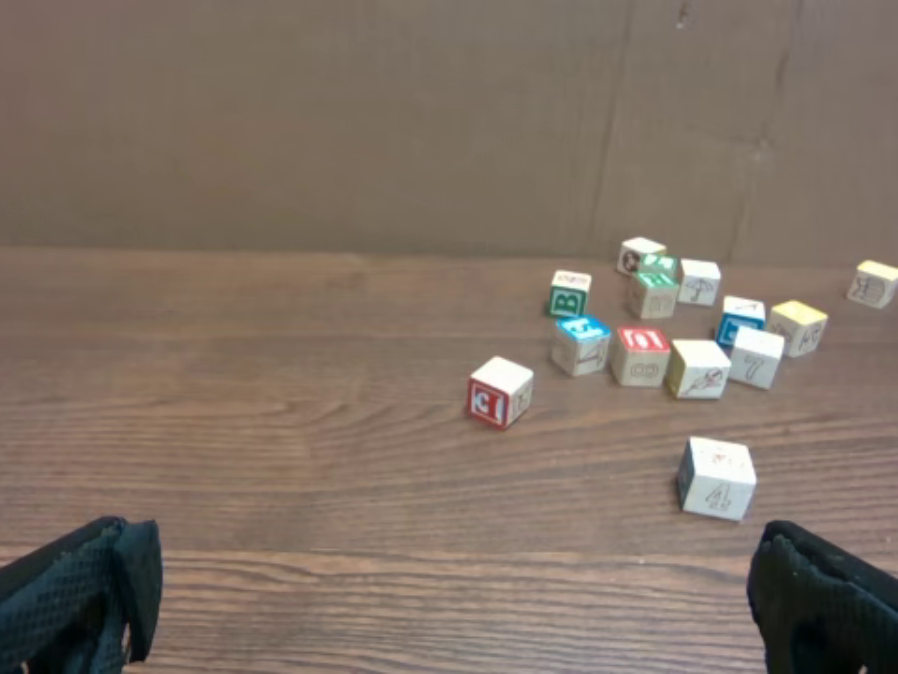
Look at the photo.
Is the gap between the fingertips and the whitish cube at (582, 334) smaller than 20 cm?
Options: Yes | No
No
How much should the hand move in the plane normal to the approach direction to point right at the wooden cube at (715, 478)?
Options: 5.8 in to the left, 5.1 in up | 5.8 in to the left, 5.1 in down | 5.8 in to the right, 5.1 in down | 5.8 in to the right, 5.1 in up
5.8 in to the right, 5.1 in down
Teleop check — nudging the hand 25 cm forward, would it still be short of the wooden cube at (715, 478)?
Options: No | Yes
No
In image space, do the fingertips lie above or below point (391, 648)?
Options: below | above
above
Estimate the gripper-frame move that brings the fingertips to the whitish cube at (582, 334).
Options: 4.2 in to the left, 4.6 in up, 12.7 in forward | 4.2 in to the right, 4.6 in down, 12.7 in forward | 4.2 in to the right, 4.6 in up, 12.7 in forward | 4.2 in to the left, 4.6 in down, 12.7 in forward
4.2 in to the right, 4.6 in down, 12.7 in forward
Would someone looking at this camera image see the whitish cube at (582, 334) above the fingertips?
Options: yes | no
yes
